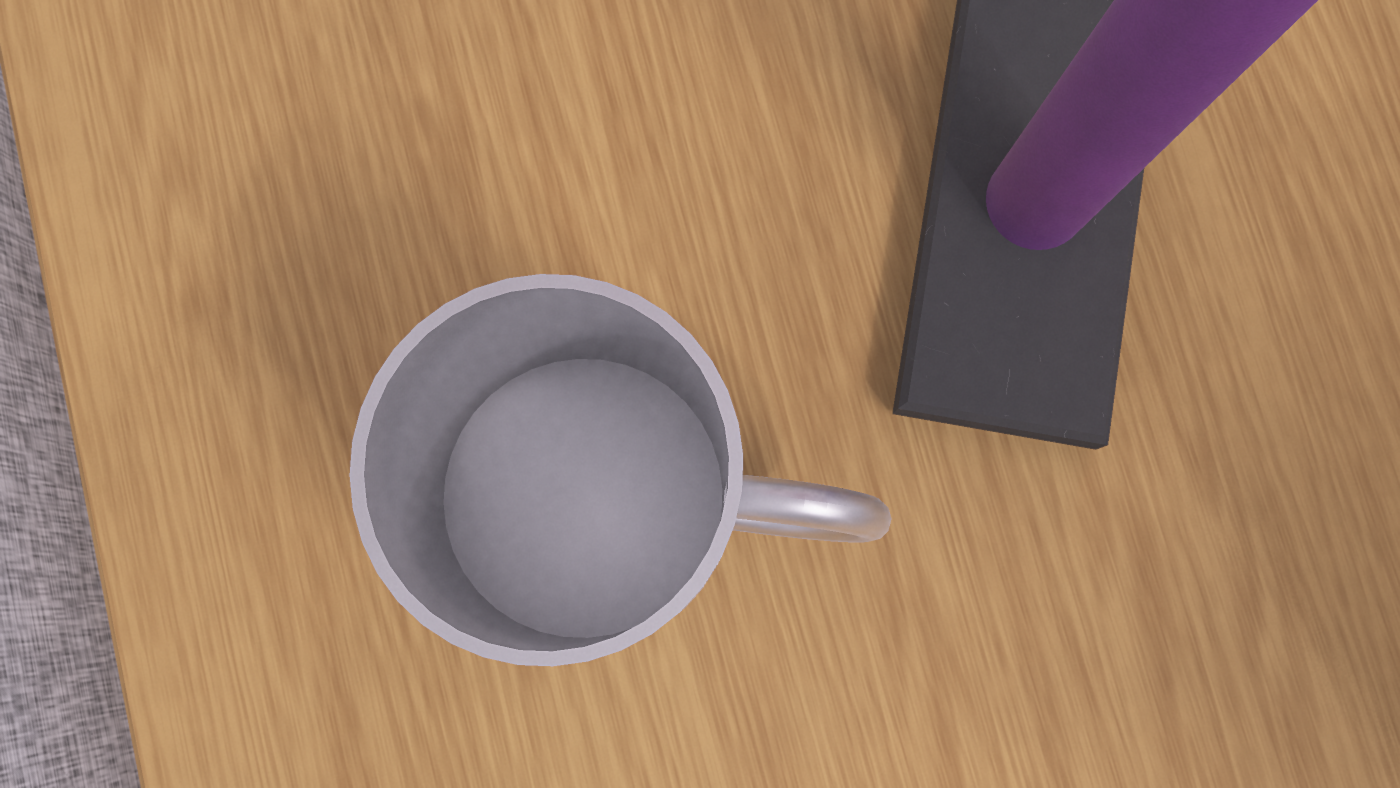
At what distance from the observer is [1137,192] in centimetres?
35.9

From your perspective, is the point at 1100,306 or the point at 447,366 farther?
the point at 1100,306

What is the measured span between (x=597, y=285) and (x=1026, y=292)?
134mm

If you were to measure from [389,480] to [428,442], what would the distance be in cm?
3.5

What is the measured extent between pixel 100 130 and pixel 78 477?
0.486ft

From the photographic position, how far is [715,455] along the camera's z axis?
0.359 metres

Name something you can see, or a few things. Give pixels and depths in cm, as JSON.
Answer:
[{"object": "mug", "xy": [562, 472], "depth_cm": 35.8}]

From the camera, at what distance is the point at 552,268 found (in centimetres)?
37.1

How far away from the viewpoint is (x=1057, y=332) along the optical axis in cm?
35.3

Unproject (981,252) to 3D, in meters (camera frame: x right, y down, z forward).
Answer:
(0.077, -0.039, 0.356)

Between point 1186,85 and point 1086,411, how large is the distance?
0.125 metres

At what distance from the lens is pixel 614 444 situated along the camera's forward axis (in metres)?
0.359

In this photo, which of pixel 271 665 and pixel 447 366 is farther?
pixel 271 665

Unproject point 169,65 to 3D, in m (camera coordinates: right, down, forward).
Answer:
(-0.155, -0.096, 0.380)

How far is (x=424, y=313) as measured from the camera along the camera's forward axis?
1.211 ft

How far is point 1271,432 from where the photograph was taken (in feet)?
1.193

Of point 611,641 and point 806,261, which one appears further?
point 806,261

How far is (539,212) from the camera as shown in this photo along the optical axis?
0.374 metres
